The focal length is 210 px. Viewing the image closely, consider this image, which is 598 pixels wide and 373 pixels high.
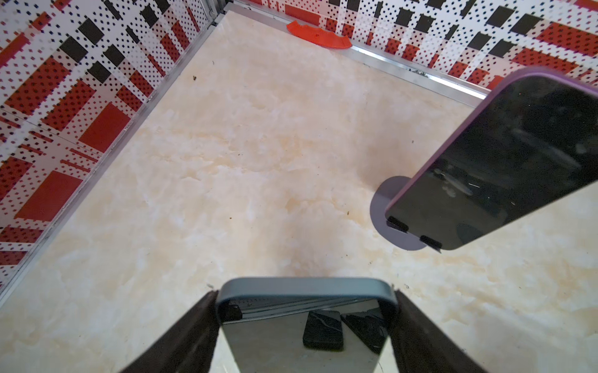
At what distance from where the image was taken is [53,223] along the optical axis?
309mm

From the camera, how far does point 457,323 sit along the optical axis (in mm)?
229

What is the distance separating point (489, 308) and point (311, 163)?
0.253m

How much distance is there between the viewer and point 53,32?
24.0 centimetres

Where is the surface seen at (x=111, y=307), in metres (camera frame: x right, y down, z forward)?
(-0.217, 0.130, 0.237)

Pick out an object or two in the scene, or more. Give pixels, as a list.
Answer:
- phone (306,322)

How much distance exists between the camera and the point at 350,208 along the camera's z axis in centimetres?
26.5

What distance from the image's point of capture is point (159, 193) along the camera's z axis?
27.3 centimetres

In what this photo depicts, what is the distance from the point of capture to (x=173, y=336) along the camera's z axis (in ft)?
0.218

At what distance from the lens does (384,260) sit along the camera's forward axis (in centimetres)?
24.8

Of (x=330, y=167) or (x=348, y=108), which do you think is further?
(x=348, y=108)

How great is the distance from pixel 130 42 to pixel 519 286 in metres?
0.593

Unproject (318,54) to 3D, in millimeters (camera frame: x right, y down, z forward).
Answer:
(24, -193, 333)

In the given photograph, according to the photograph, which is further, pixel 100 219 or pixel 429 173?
pixel 100 219

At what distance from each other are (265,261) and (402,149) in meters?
0.226

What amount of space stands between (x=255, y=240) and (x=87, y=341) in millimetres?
202

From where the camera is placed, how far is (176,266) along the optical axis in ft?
0.815

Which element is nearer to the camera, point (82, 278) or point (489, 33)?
point (82, 278)
